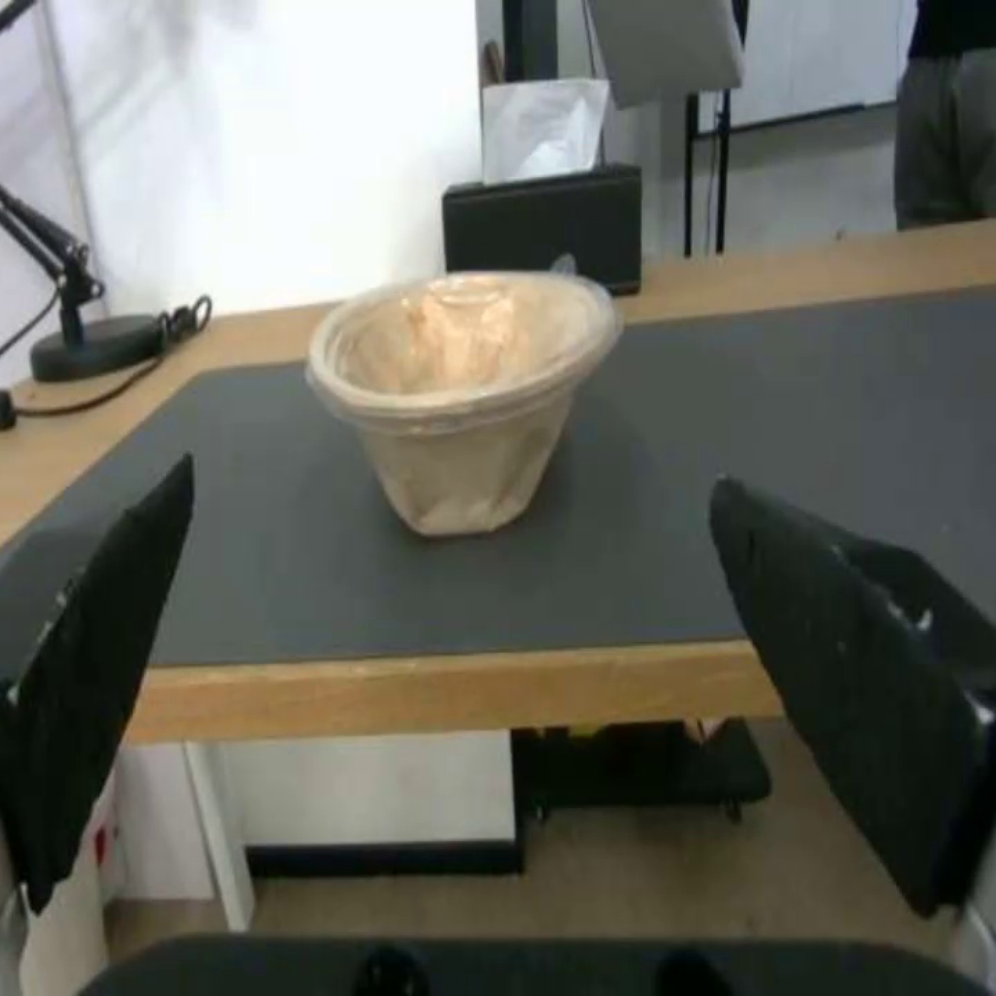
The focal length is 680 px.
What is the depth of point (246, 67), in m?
0.805
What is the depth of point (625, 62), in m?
1.909
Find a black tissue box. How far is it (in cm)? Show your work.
Position in the image: (502, 226)
Opposite edges: (444, 229), (641, 229)
Span in the image = 641 - 444 = 197 px
True span ≈ 19.2 cm
Depth = focal length · true span / span in the image = 680 · 19.2 / 197 = 66.3 cm
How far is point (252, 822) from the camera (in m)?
1.297
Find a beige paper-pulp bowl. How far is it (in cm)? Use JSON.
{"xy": [419, 371], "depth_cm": 40.3}
